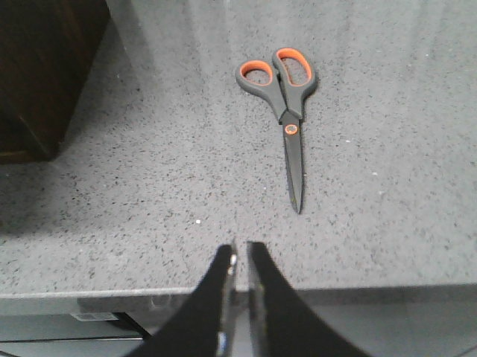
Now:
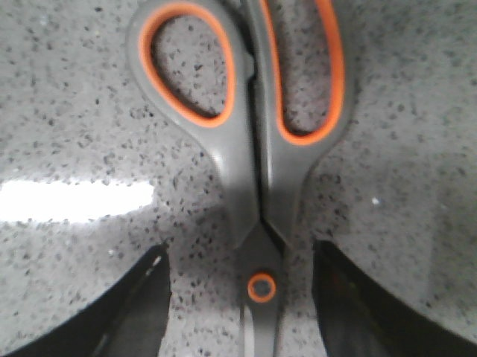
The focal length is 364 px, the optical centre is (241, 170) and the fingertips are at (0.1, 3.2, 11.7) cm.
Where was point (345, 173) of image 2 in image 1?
[321, 101]
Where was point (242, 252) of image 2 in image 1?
[281, 118]
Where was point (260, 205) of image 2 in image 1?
[286, 106]
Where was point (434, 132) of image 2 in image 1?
[353, 86]
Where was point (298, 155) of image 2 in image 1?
[298, 89]
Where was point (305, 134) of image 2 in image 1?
[299, 84]
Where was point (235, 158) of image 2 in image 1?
[275, 93]
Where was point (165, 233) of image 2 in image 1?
[249, 125]
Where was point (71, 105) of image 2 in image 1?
[215, 94]
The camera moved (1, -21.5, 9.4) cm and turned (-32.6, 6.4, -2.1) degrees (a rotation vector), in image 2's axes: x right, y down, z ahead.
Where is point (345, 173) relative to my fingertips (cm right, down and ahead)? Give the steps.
Same point in image 1: (321, 101)
Lens distortion: small
Corrected for the turn = (321, 101) rotated by (32.6, -6.4, 2.1) degrees = (306, -164)
Shift in y = -164 - 173 = -337 px
Pixels from centre = -164 - 170 = -334 px
Depth = (focal length × move down - pixels from centre × move ahead) / shift = (364 × (-21.5) - (-334) × 9.4) / (-337) = (-7826 - (-3139.6)) / (-337) = -4686.4 / (-337) = 13.9 cm
Right of the camera = (x - centre x) × depth / focal length = (345 - 241) × 13.9 / 364 = 4.0 cm
Down from the camera = (y - centre y) × depth / focal length = (173 - 170) × 13.9 / 364 = 0.1 cm
From the fingertips = (right, down, depth) - fingertips = (4.0, 0.1, 13.9) - (0.1, 3.2, 11.7) = (3.9, -3.1, 2.2) cm
Would closing now pinch that exact spot? no
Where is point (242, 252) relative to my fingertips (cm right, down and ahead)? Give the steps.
Same point in image 1: (281, 118)
Lens distortion: small
Corrected for the turn = (281, 118) rotated by (32.6, -6.4, 2.1) degrees = (252, -141)
Shift in y = -141 - 252 = -393 px
Pixels from centre = -141 - 170 = -311 px
Depth = (focal length × move down - pixels from centre × move ahead) / shift = (364 × (-21.5) - (-311) × 9.4) / (-393) = (-7826 - (-2923.4)) / (-393) = -4902.6 / (-393) = 12.5 cm
Right of the camera = (x - centre x) × depth / focal length = (242 - 241) × 12.5 / 364 = 0.0 cm
Down from the camera = (y - centre y) × depth / focal length = (252 - 170) × 12.5 / 364 = 2.8 cm
From the fingertips = (right, down, depth) - fingertips = (0.0, 2.8, 12.5) - (0.1, 3.2, 11.7) = (-0.1, -0.4, 0.8) cm
Would closing now pinch that exact spot? maybe
